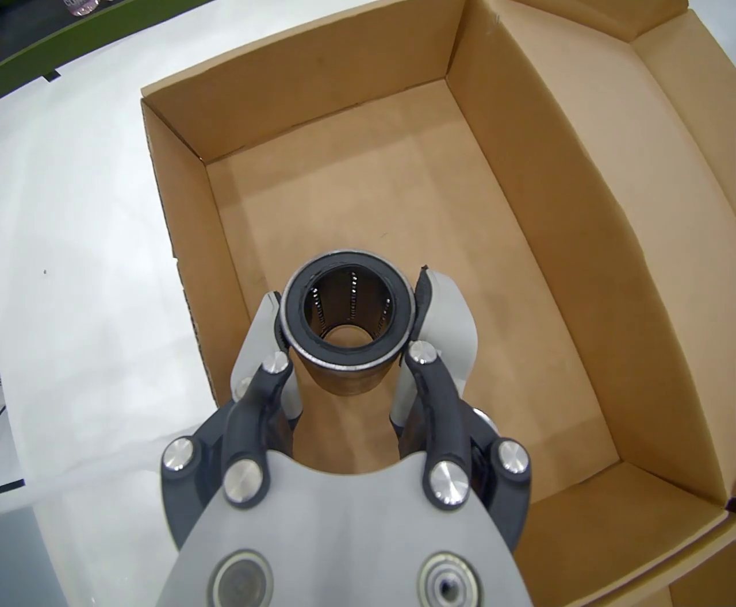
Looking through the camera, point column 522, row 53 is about 14.0 cm away.
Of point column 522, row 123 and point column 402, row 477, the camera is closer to point column 402, row 477.
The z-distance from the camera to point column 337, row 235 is 19.5 cm.
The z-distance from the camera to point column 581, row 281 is 15.6 cm.
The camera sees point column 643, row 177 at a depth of 14.0 cm.
